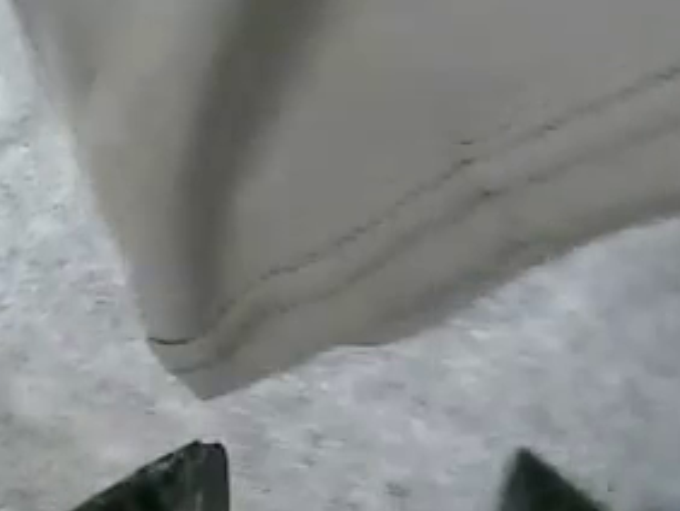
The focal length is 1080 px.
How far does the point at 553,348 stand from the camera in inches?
7.92

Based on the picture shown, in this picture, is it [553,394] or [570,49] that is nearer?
[570,49]

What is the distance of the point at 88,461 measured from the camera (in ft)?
0.739

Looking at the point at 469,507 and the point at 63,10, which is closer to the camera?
the point at 63,10

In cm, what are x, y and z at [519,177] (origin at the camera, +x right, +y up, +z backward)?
(3.0, 1.3, -18.6)

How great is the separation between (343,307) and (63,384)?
0.199 ft

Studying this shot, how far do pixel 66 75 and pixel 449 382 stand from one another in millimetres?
90

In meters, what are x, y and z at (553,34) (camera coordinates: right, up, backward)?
(0.033, 0.035, -0.174)

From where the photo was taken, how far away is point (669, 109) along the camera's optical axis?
17.8 cm

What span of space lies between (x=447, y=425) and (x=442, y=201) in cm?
4.8

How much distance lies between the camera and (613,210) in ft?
0.613

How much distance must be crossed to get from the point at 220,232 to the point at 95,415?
0.052 meters

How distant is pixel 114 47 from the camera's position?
18.3cm

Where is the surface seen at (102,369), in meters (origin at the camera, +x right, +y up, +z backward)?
(-0.047, -0.023, -0.214)

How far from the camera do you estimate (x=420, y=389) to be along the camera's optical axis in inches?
8.20

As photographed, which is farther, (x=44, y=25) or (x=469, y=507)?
(x=469, y=507)

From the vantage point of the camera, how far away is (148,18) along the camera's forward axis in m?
0.180

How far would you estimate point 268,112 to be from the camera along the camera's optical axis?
7.28 inches

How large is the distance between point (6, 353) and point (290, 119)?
78mm

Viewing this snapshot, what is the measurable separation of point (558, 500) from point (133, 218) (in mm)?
103

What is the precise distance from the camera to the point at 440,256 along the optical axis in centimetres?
19.4
